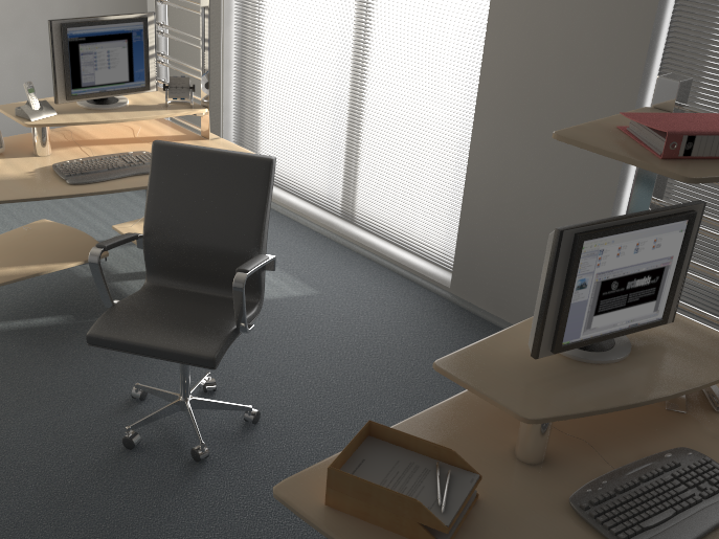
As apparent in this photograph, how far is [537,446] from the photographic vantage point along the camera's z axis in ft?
7.84

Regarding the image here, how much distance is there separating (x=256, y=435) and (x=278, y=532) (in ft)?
1.83

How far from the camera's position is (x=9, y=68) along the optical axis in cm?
566

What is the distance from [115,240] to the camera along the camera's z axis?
11.0 feet

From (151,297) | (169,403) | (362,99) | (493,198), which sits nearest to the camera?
(151,297)

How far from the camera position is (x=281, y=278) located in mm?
4880

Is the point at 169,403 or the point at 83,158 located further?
the point at 83,158

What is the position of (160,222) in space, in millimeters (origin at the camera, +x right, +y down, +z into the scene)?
(-763, -181, 3535)

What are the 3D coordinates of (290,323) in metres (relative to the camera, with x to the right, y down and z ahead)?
(-0.33, 0.26, 4.46)

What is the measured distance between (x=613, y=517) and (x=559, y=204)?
2175 millimetres

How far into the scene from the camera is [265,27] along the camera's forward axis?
18.0ft

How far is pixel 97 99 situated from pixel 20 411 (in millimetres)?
1608

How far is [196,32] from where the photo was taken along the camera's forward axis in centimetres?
591

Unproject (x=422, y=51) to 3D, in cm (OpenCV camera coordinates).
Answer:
(31, -107, 464)

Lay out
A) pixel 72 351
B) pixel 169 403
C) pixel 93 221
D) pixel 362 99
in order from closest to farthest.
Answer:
pixel 169 403 → pixel 72 351 → pixel 362 99 → pixel 93 221

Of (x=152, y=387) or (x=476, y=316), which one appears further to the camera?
(x=476, y=316)

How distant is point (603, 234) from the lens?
240 cm

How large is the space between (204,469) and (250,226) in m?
0.93

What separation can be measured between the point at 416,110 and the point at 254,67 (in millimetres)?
1342

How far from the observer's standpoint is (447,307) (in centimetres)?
474

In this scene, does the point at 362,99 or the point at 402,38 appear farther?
the point at 362,99

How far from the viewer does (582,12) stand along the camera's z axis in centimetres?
388

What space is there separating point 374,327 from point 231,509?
1.48 meters
